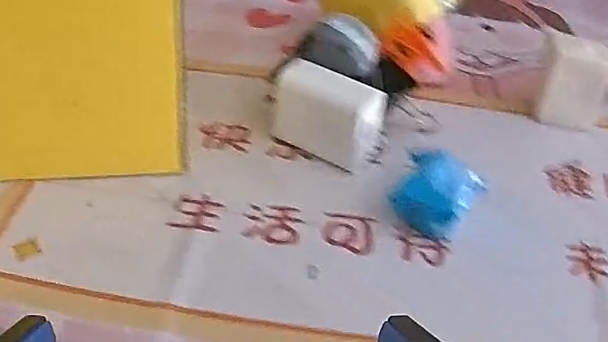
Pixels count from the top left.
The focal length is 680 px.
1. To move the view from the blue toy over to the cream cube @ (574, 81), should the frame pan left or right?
right
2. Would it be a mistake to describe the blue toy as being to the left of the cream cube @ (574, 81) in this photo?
no
